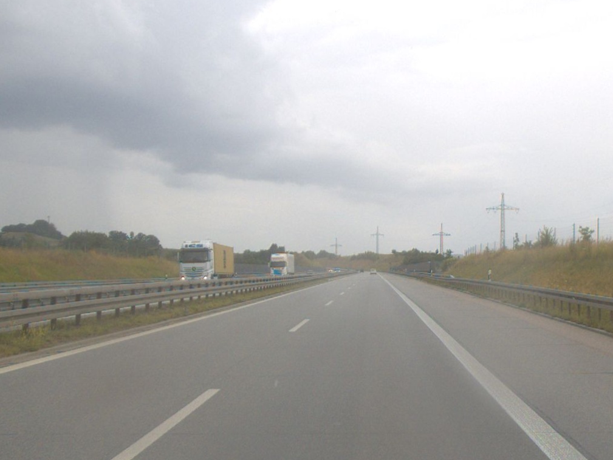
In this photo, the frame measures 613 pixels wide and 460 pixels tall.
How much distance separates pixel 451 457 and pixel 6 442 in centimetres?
395

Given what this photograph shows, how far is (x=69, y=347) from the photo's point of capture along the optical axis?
21.2 metres

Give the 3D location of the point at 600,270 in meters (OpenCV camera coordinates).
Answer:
(11.25, 1.45, 36.75)

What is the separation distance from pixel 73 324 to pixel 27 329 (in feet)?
12.7

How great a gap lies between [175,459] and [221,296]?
42.1 meters

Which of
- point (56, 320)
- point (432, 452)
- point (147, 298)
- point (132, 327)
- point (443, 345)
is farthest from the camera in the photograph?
point (147, 298)

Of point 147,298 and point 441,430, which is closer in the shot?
point 441,430

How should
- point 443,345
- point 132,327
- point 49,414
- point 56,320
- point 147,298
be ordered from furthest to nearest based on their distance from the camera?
point 147,298 → point 132,327 → point 56,320 → point 443,345 → point 49,414

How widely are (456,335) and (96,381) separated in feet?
34.7

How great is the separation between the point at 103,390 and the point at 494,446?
6.13 metres

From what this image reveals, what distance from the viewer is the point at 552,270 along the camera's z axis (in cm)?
4687

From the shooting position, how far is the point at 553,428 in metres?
9.29

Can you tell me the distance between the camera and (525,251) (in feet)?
197

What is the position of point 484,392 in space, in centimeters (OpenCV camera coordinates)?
(223, 195, 1210)

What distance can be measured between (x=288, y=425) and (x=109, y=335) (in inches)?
623

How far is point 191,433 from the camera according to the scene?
9250 millimetres

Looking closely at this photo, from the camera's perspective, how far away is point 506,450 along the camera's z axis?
8267mm

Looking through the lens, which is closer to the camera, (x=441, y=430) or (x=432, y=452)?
(x=432, y=452)

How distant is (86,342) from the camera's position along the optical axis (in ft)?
73.1

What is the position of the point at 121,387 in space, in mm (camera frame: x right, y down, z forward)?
(-2432, 1988, 13228)

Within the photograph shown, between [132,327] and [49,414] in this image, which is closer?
[49,414]

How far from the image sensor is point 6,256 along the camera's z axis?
74.0 m

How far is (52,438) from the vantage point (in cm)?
922
